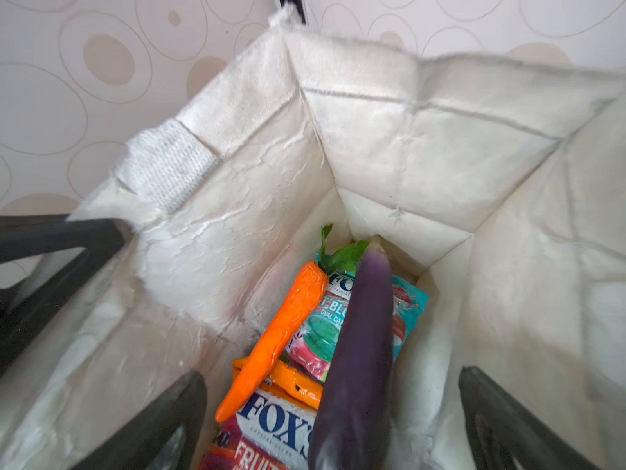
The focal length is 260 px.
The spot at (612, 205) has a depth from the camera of 8.9 cm.
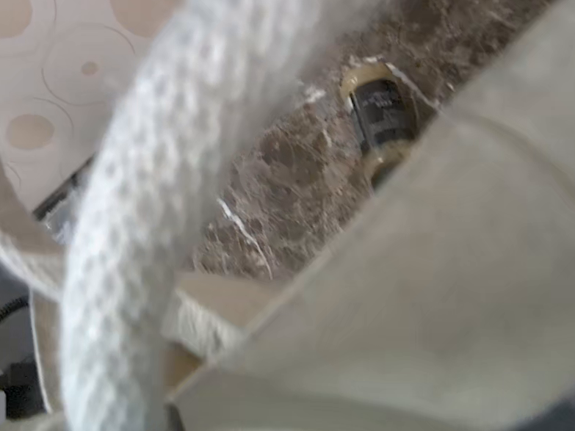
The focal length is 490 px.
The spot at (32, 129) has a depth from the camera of 51.6 cm.
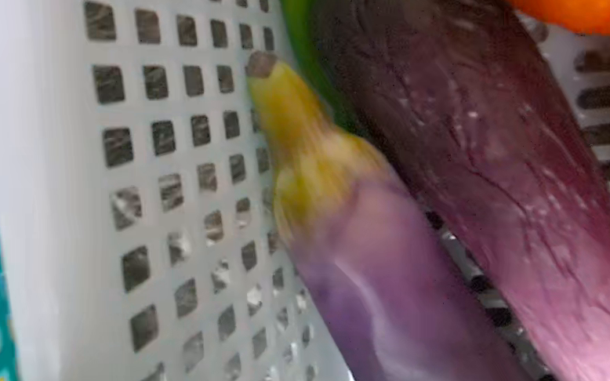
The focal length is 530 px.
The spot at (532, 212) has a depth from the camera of 13.3 cm.
